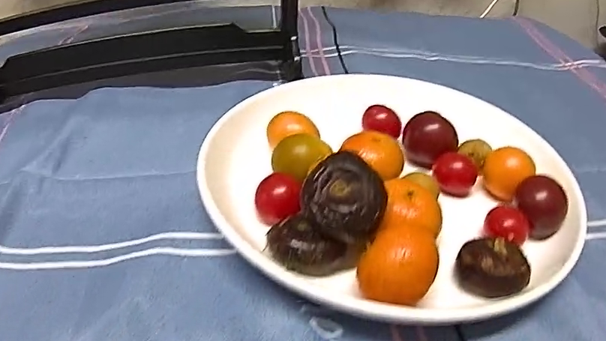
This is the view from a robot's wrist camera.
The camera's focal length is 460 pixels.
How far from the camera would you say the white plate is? 30.9 centimeters
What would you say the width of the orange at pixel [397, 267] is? 3.6 centimeters
